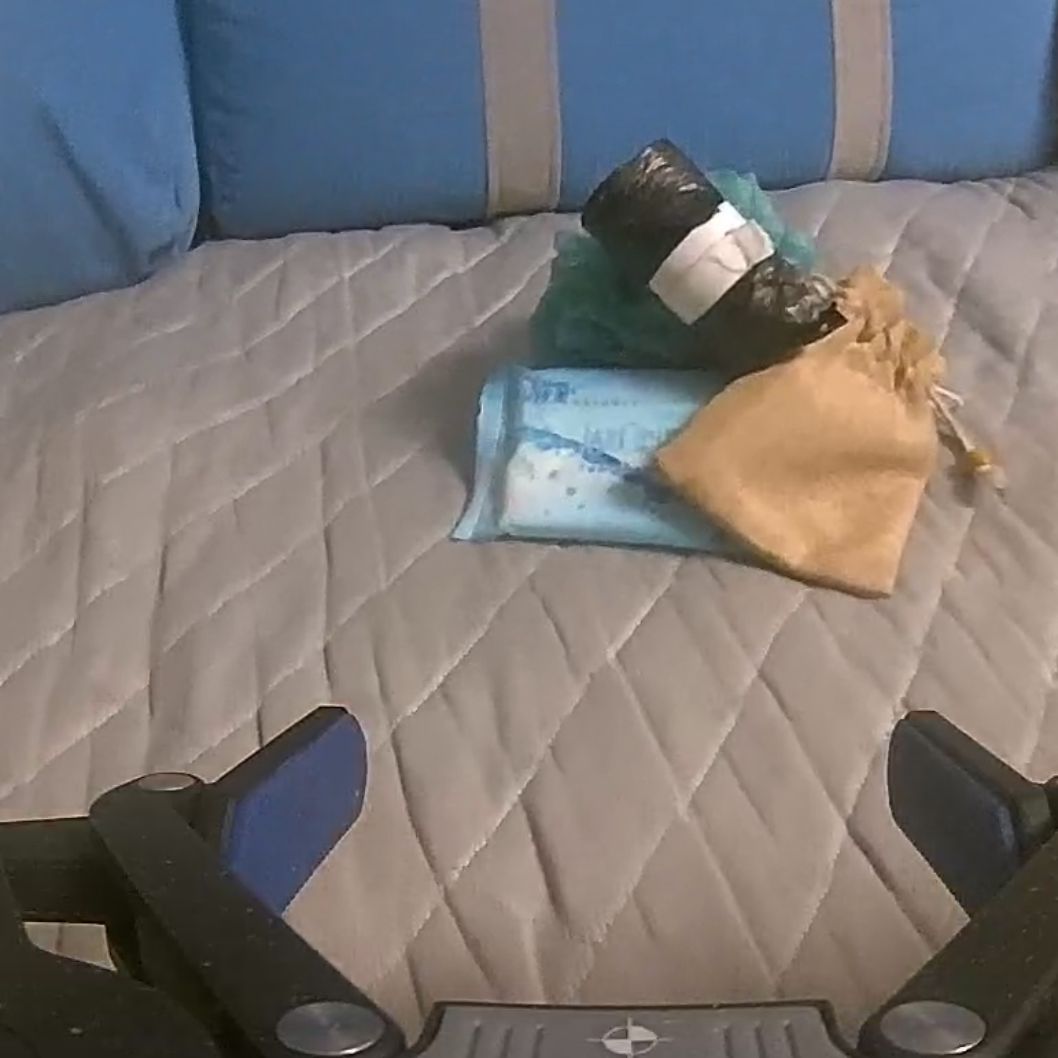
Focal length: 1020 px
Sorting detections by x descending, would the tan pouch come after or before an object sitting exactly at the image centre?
before
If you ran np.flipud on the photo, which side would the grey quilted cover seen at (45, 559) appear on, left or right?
left
